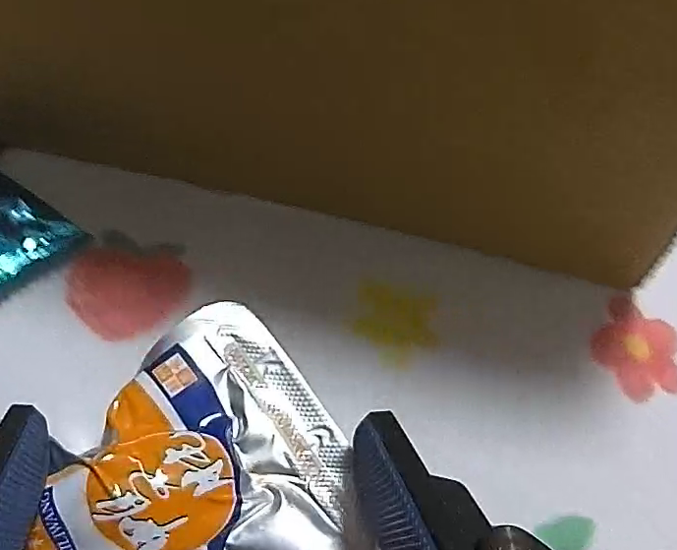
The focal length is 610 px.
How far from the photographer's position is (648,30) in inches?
4.27

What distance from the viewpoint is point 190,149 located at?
167mm

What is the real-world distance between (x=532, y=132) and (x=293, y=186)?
0.070 meters

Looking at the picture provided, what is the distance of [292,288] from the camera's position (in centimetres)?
16.2

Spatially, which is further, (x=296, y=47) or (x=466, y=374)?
(x=466, y=374)

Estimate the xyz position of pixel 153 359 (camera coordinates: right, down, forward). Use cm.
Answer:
(-4.0, 1.9, 12.7)

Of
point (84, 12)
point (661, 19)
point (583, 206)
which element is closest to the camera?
point (661, 19)

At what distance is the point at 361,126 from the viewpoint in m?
0.149

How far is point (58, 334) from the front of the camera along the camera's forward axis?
0.144 metres

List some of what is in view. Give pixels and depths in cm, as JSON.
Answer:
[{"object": "box", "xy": [296, 3], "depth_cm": 12.3}]

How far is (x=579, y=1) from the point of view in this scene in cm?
10.8

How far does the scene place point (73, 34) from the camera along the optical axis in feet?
0.457

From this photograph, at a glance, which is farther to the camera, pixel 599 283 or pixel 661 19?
pixel 599 283

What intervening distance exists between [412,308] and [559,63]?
0.245 ft

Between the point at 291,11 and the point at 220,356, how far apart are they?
0.255 ft

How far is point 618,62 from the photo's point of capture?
117mm

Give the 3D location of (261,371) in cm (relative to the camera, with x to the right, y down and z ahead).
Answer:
(-1.6, 2.1, 13.0)

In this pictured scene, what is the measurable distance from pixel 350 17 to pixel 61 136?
0.104 metres
